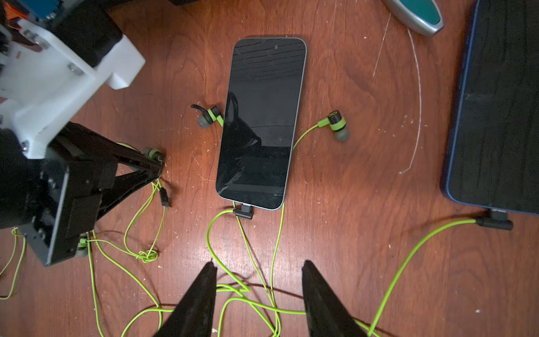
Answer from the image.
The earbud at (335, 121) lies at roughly 16 centimeters from the camera.
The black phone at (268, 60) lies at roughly 17 centimeters from the camera.
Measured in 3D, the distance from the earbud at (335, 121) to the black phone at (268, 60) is 8 centimeters.
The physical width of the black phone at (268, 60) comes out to 7 centimeters.
